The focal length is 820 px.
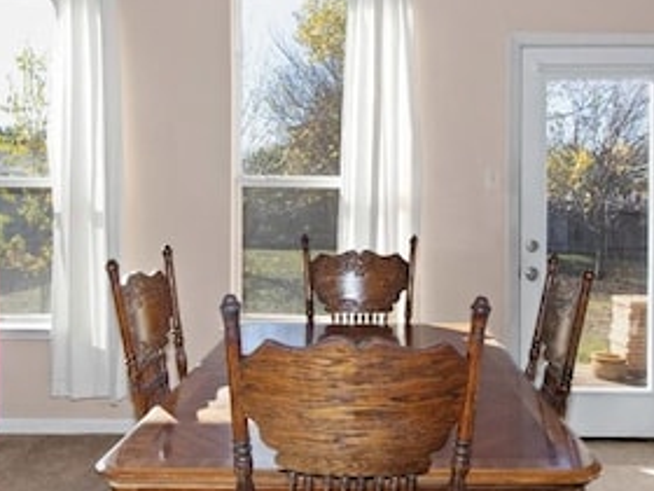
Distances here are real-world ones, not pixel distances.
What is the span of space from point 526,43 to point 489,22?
23 centimetres

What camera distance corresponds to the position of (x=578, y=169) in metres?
4.34

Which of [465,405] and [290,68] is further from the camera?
[290,68]

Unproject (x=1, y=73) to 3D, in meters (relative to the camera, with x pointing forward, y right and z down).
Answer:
(4.61, -1.83, -0.97)

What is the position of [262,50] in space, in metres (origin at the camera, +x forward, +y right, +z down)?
(4.49, -0.35, -1.08)

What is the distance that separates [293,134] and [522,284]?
1.48 m

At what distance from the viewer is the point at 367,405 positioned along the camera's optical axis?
4.92ft

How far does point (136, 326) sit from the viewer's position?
231 cm

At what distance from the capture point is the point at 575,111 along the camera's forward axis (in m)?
4.33

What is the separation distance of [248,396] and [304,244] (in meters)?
1.88

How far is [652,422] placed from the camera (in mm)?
4374

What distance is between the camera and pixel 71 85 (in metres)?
4.34

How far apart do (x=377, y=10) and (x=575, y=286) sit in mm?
2299

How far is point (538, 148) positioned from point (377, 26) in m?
1.07

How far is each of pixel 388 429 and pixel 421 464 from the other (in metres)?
0.11

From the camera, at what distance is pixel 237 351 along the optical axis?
1529 millimetres

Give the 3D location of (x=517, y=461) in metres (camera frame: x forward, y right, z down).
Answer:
(1.71, 0.40, 0.45)

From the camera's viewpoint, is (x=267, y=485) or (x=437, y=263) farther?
(x=437, y=263)

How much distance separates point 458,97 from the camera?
4328 millimetres

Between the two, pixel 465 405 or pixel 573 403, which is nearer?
pixel 465 405

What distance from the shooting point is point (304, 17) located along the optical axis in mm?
4460
